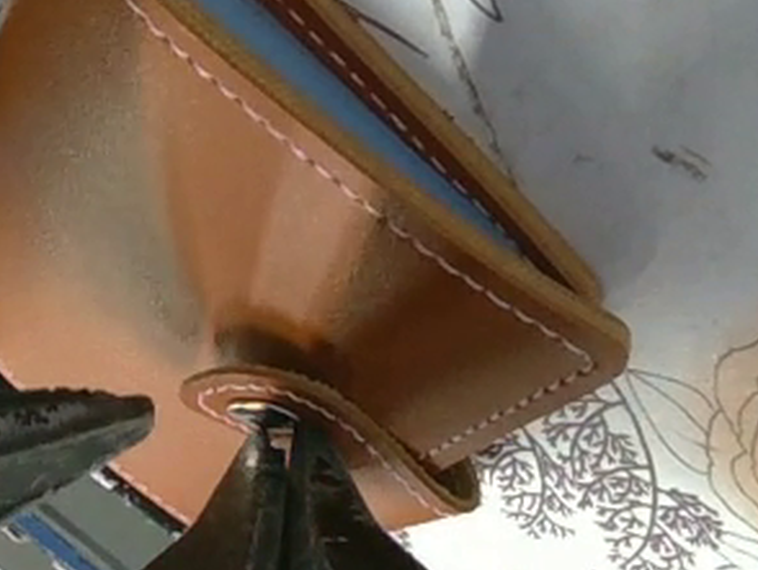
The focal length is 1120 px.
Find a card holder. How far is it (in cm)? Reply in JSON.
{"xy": [235, 235], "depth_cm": 12.2}
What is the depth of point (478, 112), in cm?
11.2
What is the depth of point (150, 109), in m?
0.115
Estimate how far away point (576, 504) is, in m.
0.146
